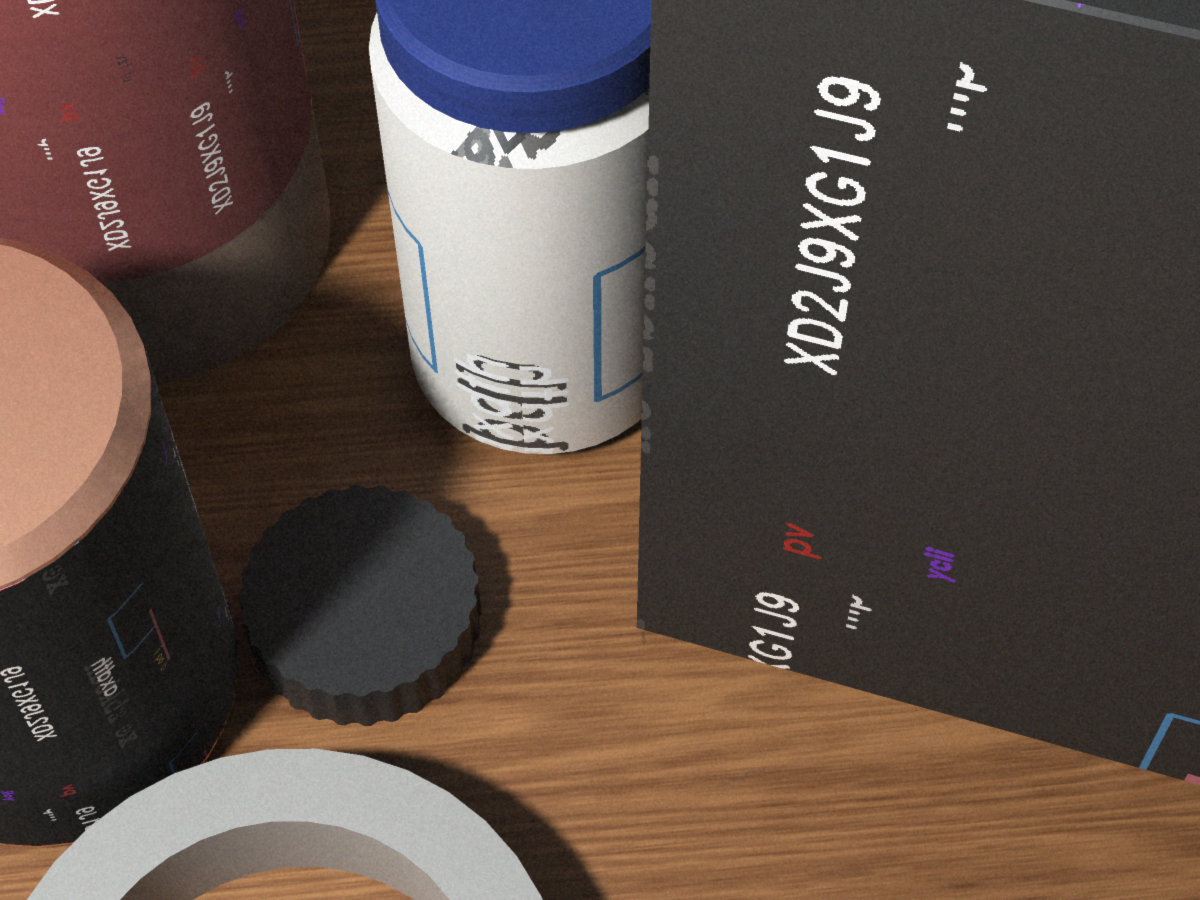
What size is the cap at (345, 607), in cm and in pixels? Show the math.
Physical size ≈ 4.8 cm
Edge pixels: (244, 626), (478, 584)
Apparent size = √((478 - 244)² + (626 - 584)²) = 238 px
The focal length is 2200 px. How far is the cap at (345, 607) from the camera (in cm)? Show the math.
Depth = focal length × physical size / apparent size = 2200 × 4.8 / 238 = 44.4 cm
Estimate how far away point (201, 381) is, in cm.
49.6
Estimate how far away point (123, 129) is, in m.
0.423
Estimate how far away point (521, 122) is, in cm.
38.8
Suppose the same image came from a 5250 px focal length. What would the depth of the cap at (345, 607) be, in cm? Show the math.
Depth = focal length × physical size / apparent size = 5250 × 4.8 / 238 = 105.9 cm
